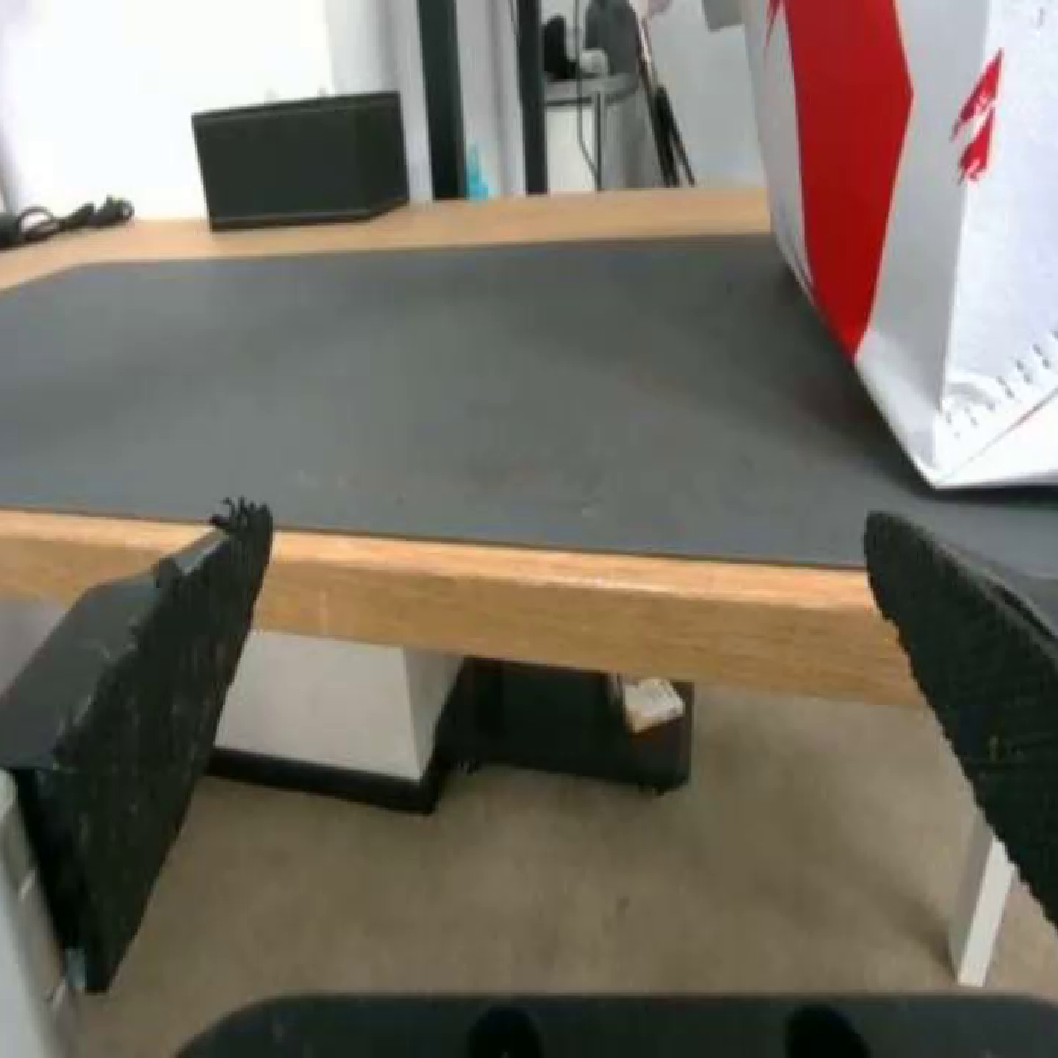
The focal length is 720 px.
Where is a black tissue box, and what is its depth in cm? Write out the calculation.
Pixel: (313, 159)
Opposite edges: (201, 174), (403, 151)
Span in pixels = sqrt((403 - 201)^2 + (174 - 151)^2) = 203 px
Actual span ≈ 22.8 cm
Depth = focal length * actual span / span in pixels = 720 * 22.8 / 203 = 80.9 cm
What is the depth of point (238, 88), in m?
0.90
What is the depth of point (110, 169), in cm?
98.3
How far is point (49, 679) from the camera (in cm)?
8.4
